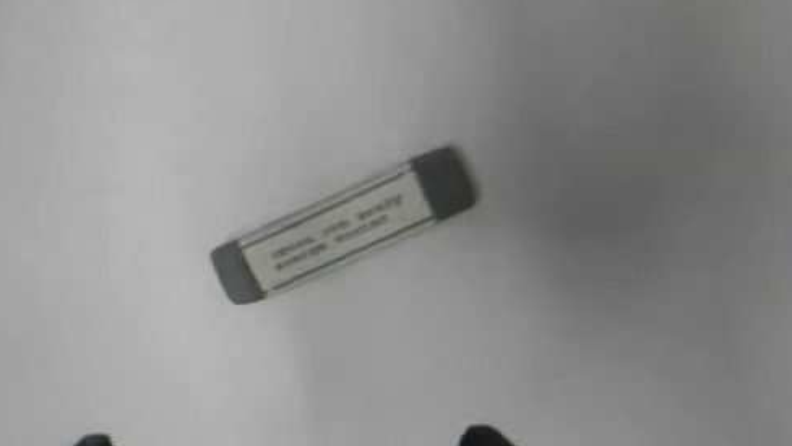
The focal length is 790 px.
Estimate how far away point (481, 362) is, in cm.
19.6
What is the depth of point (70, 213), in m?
0.194
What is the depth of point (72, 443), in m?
0.211
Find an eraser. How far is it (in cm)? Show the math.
Pixel: (346, 226)
Edge pixels: (219, 279), (468, 171)
Size in pixels = sqrt((468 - 219)**2 + (279 - 171)**2) = 271 px
Physical size ~ 6.3 cm
Depth = focal length * physical size / size in pixels = 790 * 6.3 / 271 = 18.4 cm
